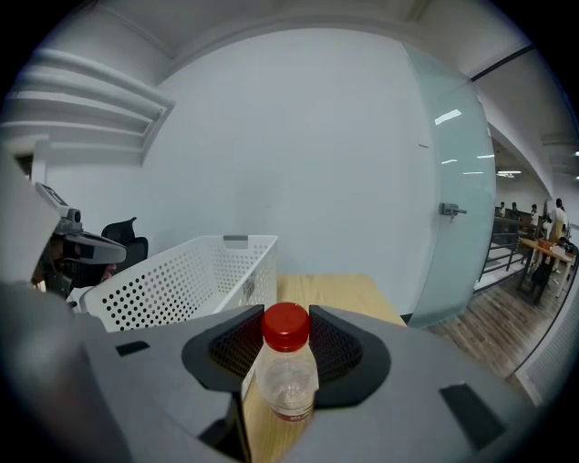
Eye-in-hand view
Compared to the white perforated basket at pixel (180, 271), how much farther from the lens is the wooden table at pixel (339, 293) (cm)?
14.0 cm.
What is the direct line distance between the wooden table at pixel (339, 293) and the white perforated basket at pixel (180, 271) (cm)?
49.1 cm.
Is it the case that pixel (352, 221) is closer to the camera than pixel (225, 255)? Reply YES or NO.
NO.
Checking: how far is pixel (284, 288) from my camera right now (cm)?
47.1 cm.
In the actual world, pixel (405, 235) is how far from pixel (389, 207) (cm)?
22.3 cm.
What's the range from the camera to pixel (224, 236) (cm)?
38.0 cm.
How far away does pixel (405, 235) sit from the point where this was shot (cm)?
73.7 cm.
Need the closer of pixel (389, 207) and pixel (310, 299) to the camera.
Pixel (310, 299).
